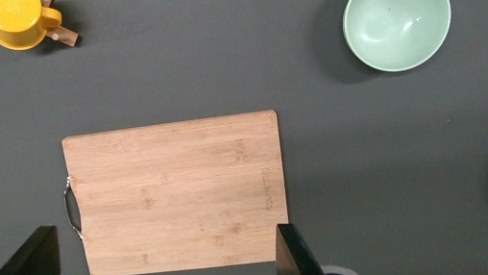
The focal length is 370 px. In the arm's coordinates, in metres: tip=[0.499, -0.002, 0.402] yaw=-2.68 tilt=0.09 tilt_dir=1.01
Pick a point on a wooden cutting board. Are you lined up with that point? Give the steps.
Wooden cutting board: at (183, 195)
Spot straight below the gripper: (205, 113)
Error right in the image ~ -0.035 m
Error up in the image ~ -0.129 m
Image right, in the arm's axes = (cos(yaw), sin(yaw)) = (cos(-2.68), sin(-2.68)) = (-0.895, -0.445)
Image up, in the arm's axes = (-sin(yaw), cos(yaw)) = (0.445, -0.895)
Move = error right * image right + error up * image up = -0.035 * (-0.895, -0.445) + (-0.129) * (0.445, -0.895) = (-0.026, 0.131) m
Goal = tip + move = (0.499, -0.002) + (-0.026, 0.131) = (0.473, 0.129) m
Distance to move = sqrt((-0.026)**2 + 0.131**2) = 0.134 m
Lined up (within 0.02 m)? 0.134 >= 0.02, so no
